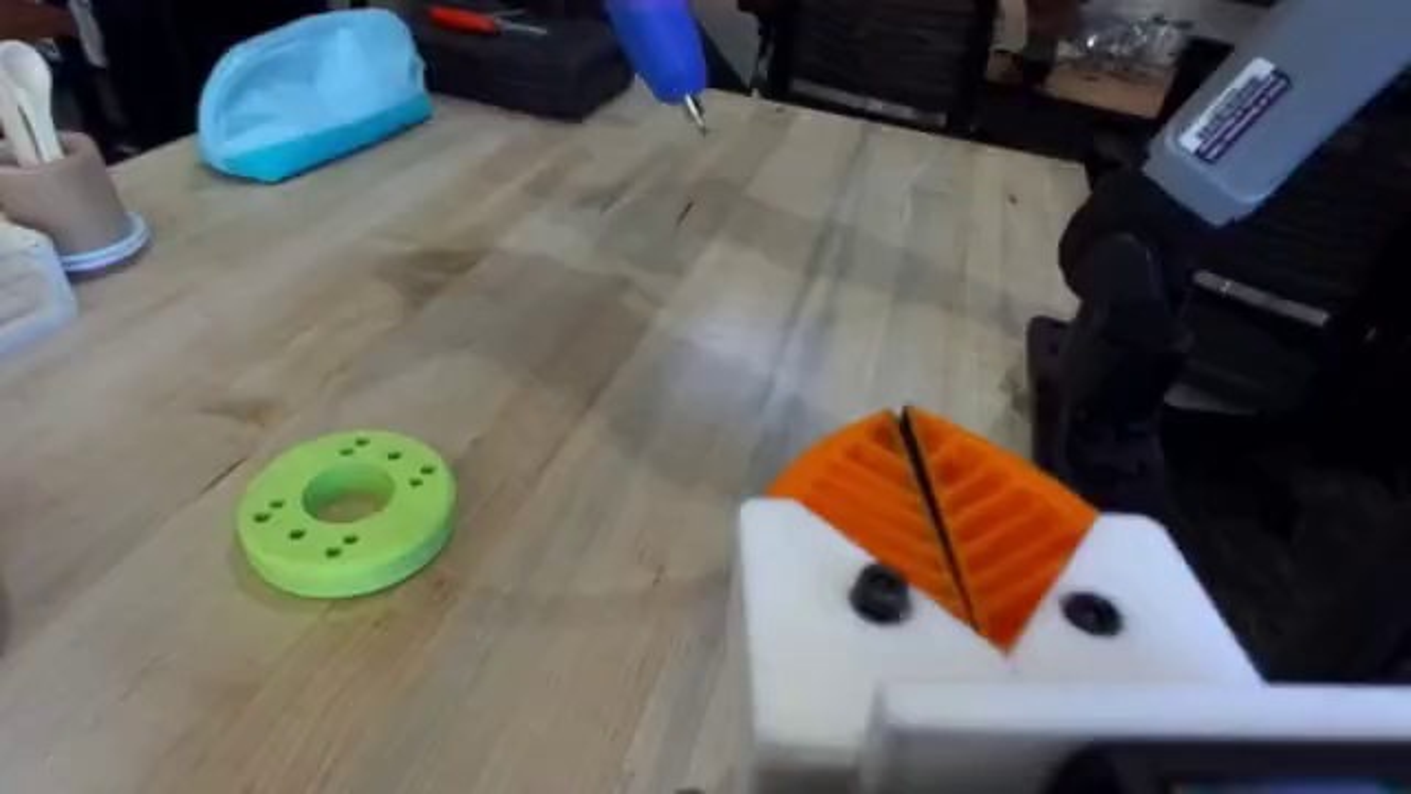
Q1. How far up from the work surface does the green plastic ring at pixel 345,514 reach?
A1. I'd say 0.020 metres.

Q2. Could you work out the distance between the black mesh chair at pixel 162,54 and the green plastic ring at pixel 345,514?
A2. ~2.092 metres

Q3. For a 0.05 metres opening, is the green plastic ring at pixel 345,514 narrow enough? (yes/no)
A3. No

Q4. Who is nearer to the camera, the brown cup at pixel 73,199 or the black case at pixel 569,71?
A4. The brown cup is closest.

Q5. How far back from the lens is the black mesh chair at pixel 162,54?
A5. Its depth is about 1.899 metres.

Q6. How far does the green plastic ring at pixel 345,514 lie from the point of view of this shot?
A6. It's 0.361 metres away.

